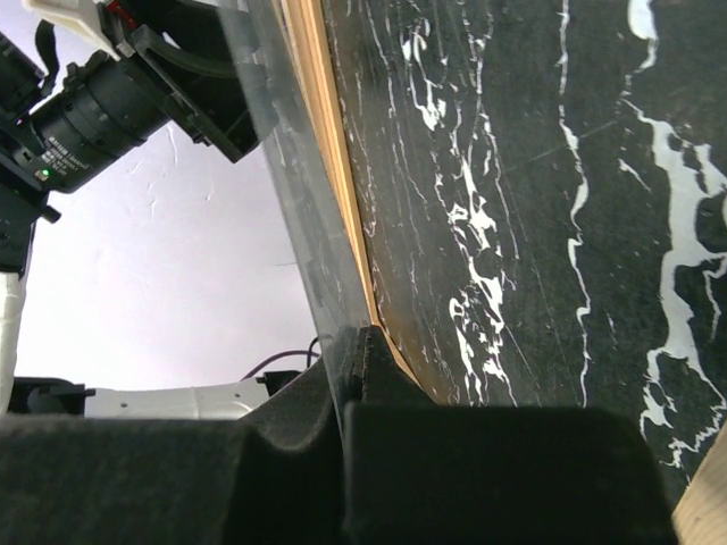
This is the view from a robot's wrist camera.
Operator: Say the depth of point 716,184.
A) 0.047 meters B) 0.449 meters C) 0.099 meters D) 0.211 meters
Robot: C
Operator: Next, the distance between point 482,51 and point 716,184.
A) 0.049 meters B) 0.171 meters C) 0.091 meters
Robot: C
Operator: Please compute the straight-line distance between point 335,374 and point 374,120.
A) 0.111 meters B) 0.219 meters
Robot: B
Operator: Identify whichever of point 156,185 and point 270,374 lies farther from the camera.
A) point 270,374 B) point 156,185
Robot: B
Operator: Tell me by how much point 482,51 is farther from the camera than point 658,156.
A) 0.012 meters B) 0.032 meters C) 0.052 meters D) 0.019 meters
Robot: C
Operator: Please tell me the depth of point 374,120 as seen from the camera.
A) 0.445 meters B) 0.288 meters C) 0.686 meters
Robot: B
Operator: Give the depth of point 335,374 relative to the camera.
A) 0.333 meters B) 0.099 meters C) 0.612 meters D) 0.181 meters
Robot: B
